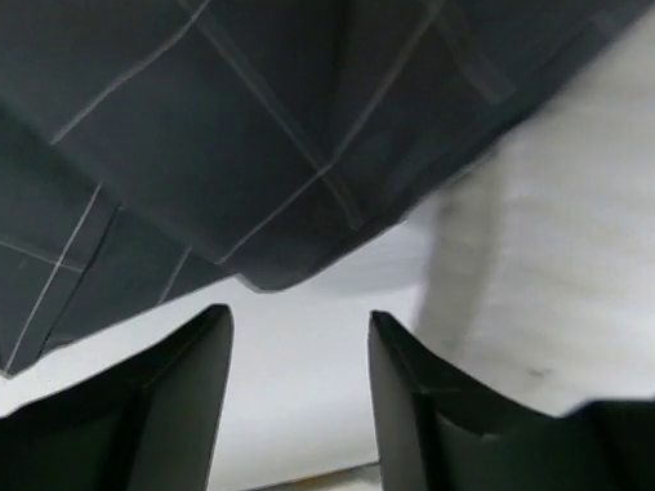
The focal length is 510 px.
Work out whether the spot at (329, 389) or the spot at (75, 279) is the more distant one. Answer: The spot at (329, 389)
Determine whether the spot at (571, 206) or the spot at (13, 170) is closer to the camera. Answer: The spot at (571, 206)
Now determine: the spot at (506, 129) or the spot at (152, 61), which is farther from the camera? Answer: The spot at (152, 61)
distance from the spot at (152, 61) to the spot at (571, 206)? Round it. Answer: Roughly 16 centimeters
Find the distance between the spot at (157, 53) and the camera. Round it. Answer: Roughly 20 centimeters
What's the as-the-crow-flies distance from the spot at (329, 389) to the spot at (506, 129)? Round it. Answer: Roughly 25 centimeters
